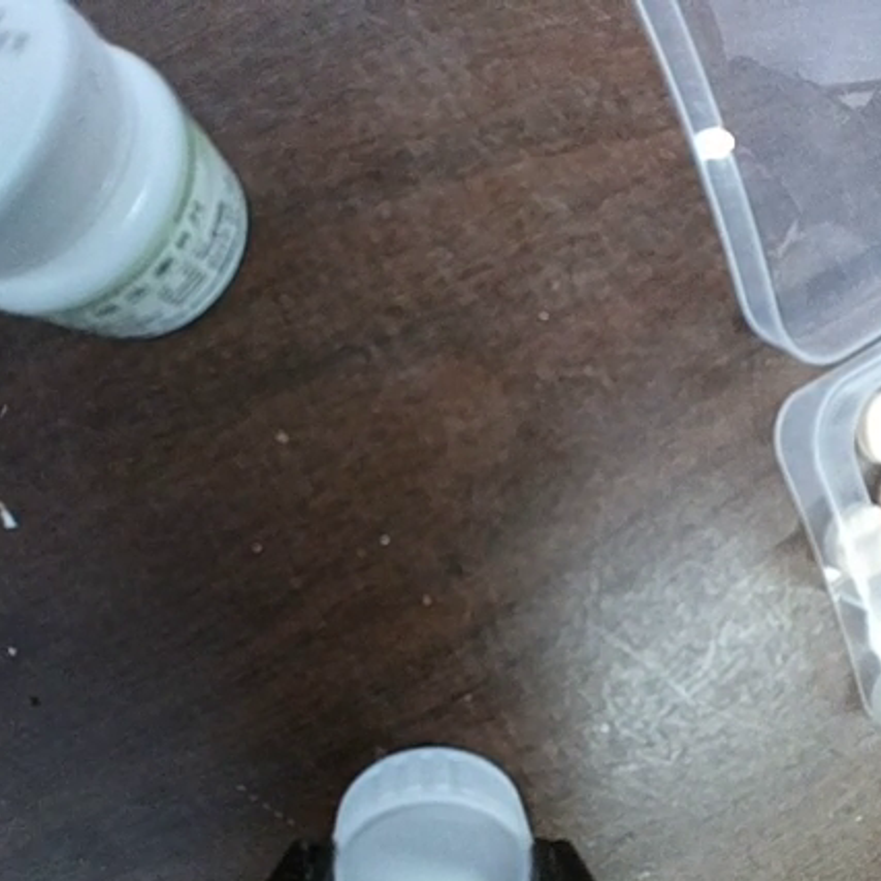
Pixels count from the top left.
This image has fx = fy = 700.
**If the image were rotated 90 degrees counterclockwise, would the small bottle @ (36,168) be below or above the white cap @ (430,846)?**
Below

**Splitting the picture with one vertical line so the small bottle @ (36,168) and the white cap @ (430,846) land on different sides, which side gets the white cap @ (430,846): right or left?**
Right

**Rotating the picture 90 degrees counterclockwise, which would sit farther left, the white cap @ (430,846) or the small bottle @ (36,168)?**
The small bottle

